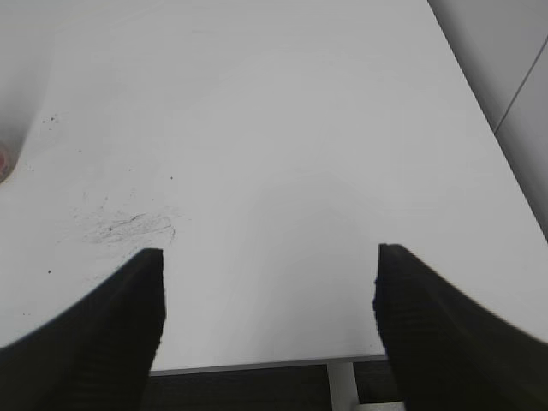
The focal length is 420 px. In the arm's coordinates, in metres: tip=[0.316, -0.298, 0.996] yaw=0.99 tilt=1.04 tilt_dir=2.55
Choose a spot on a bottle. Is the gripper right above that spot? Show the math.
Bottle: pixel (4, 162)
Spot straight below the gripper: (265, 405)
Error right in the image ≈ -0.267 m
Error up in the image ≈ 0.234 m
Image right, in the arm's axes = (cos(yaw), sin(yaw)) = (cos(0.99), sin(0.99)) = (0.549, 0.836)
Image up, in the arm's axes = (-sin(yaw), cos(yaw)) = (-0.836, 0.549)
Move = error right · image right + error up · image up = -0.267 · (0.549, 0.836) + 0.234 · (-0.836, 0.549) = (-0.342, -0.095) m
Target = tip + move = (0.316, -0.298) + (-0.342, -0.095) = (-0.026, -0.393) m
Distance to move = √((-0.342)² + (-0.095)²) = 0.355 m
Lined up (within 0.02 m)? 0.355 ≥ 0.02, so no
